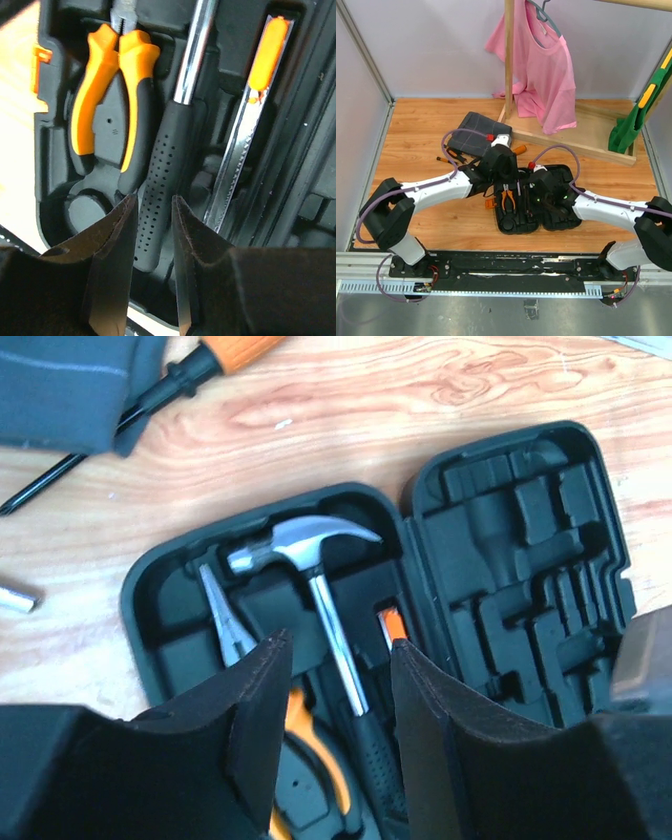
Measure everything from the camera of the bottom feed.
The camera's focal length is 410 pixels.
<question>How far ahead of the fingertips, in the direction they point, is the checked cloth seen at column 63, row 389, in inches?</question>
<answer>3.5</answer>
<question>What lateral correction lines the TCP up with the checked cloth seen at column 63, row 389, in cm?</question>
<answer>left by 11.8</answer>
